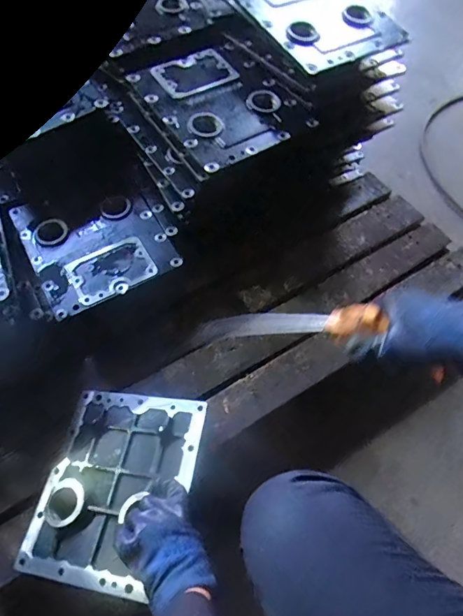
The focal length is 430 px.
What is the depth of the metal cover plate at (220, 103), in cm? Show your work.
Opposite edges: (126, 76), (316, 124)
True size: about 32.6 cm
Size in the image = sqrt((316 - 126)^2 + (124 - 76)^2) = 196 px
Distance from the camera = focal length * true size / size in the image = 430 * 32.6 / 196 = 71.5 cm
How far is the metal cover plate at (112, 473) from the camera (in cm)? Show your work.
Opposite edges: (152, 396), (78, 588)
True size: about 28.5 cm
Size in the image = sqrt((152 - 78)^2 + (588 - 396)^2) = 206 px
Distance from the camera = focal length * true size / size in the image = 430 * 28.5 / 206 = 59.5 cm
